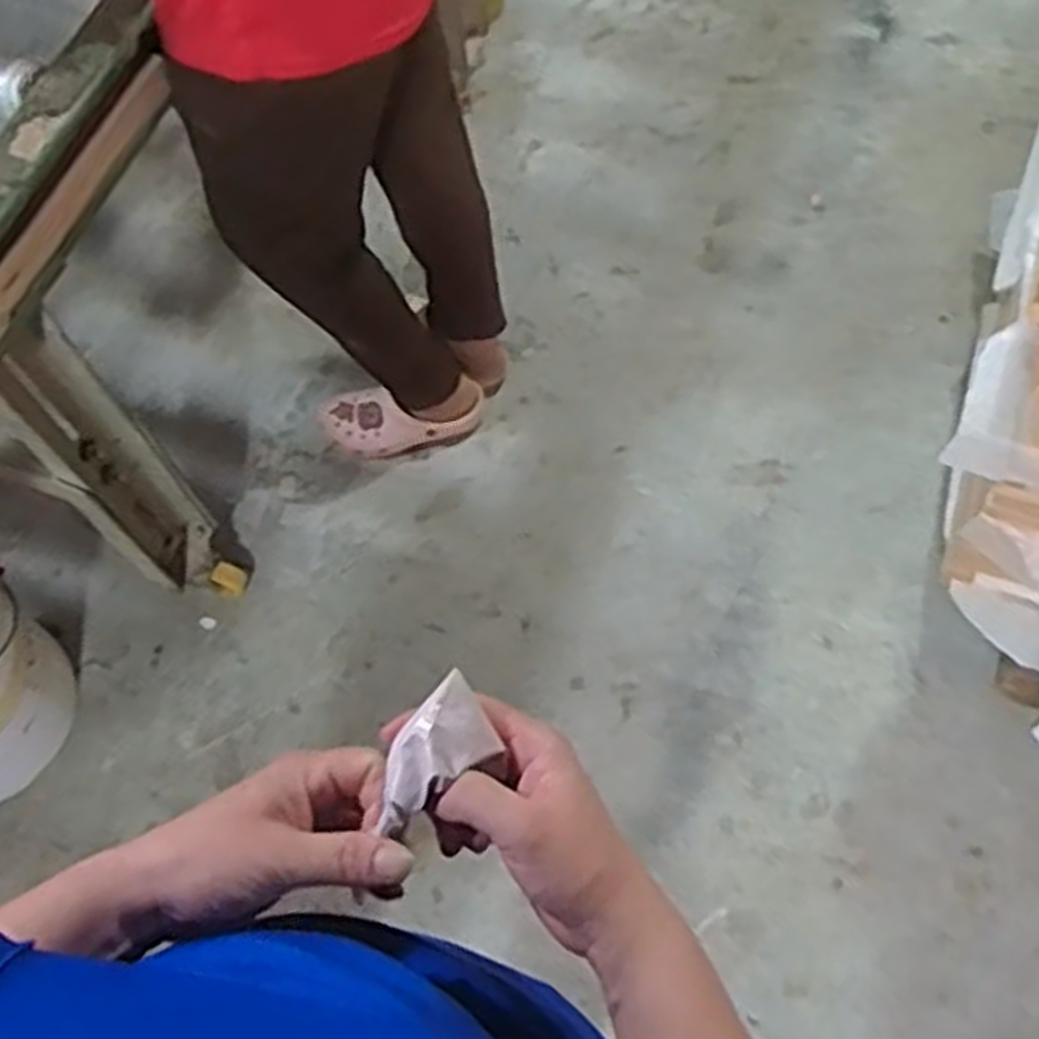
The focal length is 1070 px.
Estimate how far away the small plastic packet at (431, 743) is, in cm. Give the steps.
Edges: (373, 831), (503, 742)
Actual size ≈ 6.7 cm
Apparent size = sqrt((503 - 373)^2 + (831 - 742)^2) = 158 px
Distance from the camera = focal length * actual size / apparent size = 1070 * 6.7 / 158 = 45.4 cm
